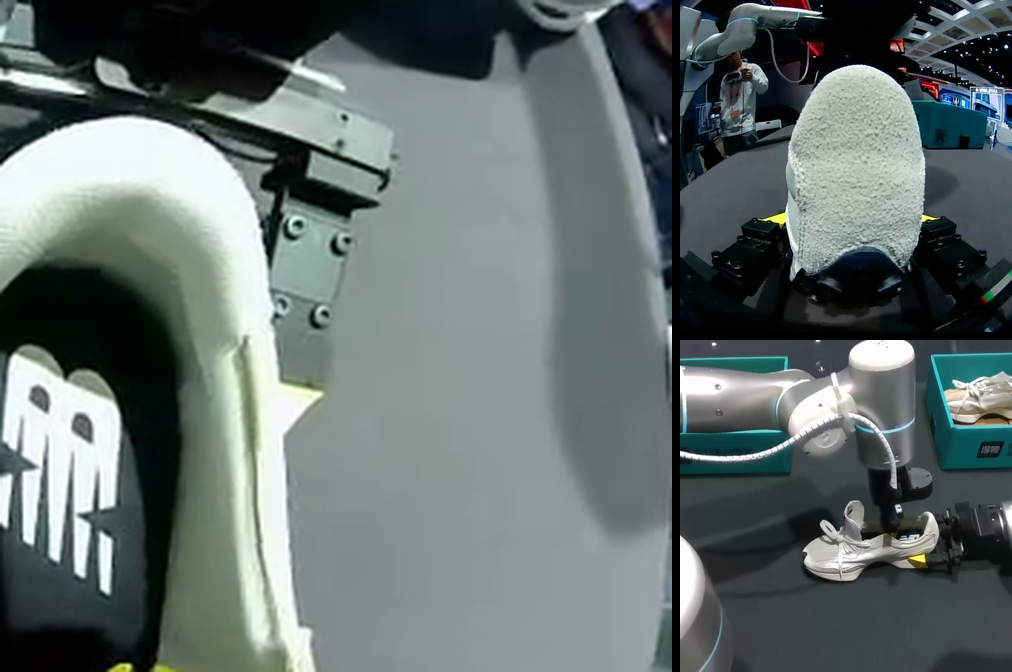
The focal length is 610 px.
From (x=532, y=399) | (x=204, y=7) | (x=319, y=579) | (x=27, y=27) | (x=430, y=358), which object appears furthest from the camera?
(x=532, y=399)

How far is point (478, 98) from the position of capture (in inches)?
12.54

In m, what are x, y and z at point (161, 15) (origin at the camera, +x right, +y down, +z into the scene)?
(-0.029, -0.065, 0.105)

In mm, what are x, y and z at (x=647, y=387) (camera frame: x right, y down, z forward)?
(200, 22, 348)

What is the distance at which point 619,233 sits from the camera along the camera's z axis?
366mm

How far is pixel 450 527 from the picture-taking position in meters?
0.240

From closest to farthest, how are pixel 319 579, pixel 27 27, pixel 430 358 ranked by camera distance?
pixel 27 27 → pixel 319 579 → pixel 430 358

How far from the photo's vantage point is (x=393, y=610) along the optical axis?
218 millimetres

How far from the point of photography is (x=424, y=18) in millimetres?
316

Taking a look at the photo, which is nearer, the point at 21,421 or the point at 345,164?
the point at 21,421

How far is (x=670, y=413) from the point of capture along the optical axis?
0.361 meters

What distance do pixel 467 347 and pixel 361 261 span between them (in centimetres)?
6.1

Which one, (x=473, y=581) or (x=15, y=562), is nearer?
(x=15, y=562)

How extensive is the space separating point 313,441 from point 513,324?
12.6cm

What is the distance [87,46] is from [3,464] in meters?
0.101

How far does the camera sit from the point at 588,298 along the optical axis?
326 millimetres

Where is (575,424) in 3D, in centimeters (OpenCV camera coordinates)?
(12.7, 4.0, 29.8)

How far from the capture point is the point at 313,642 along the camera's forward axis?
0.648 ft

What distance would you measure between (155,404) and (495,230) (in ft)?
0.680

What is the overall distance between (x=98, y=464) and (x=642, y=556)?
1.061ft

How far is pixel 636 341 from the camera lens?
34.9 centimetres

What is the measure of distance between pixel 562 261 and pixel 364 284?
14.1 centimetres

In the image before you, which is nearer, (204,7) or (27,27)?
(204,7)
